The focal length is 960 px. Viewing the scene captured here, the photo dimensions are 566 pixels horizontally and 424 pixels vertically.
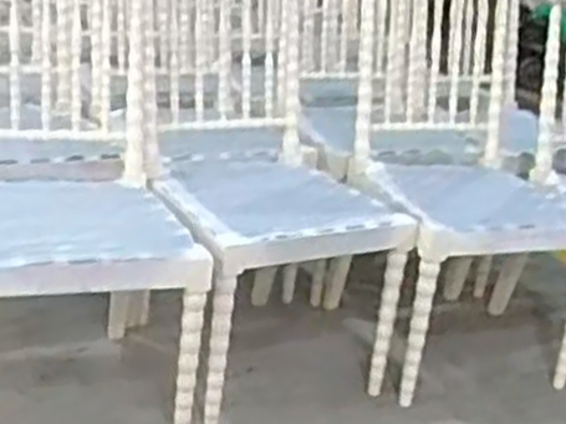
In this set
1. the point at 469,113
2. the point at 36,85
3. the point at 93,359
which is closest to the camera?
the point at 36,85

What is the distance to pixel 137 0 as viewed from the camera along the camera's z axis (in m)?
2.05

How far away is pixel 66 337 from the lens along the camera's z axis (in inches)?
89.63

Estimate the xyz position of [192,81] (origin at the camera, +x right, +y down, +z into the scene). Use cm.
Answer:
(-20.5, -29.5, 217.3)

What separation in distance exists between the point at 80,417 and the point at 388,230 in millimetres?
722

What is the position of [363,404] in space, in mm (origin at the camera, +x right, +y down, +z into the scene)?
(177, 422, 2097)

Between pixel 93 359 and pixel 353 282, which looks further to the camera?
pixel 353 282

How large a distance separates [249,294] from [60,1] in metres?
0.91

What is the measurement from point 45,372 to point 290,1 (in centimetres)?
102.4

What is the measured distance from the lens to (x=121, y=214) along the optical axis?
6.315ft

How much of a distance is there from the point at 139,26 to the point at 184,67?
15.4cm

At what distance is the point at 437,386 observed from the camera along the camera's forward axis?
224.1cm

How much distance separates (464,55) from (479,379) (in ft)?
2.75

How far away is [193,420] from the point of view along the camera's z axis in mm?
1888

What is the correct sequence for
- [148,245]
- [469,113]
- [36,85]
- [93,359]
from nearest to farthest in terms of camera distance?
[148,245]
[36,85]
[93,359]
[469,113]

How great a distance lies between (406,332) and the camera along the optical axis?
6.863 ft

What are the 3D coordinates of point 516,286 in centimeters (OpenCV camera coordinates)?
(63.8, 20.4, 262.3)

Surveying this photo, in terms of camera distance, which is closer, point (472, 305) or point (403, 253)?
point (403, 253)

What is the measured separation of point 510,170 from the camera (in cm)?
250.1

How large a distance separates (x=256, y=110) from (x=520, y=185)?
0.70 meters

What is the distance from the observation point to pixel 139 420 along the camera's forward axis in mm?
1907

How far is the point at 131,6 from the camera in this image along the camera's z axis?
6.741 ft

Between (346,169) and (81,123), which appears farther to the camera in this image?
(346,169)
